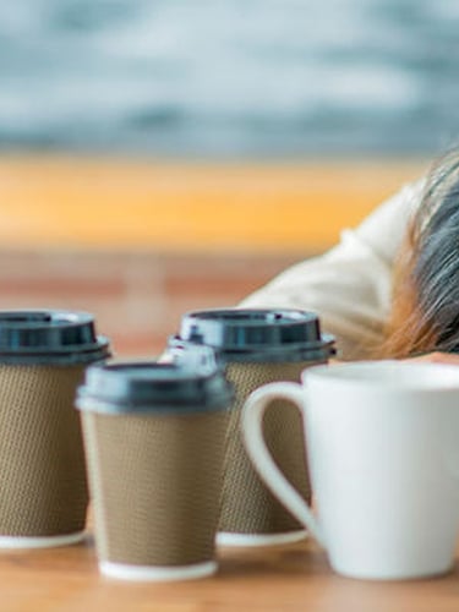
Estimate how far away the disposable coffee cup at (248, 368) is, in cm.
139.1
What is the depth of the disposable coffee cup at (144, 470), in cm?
130.6
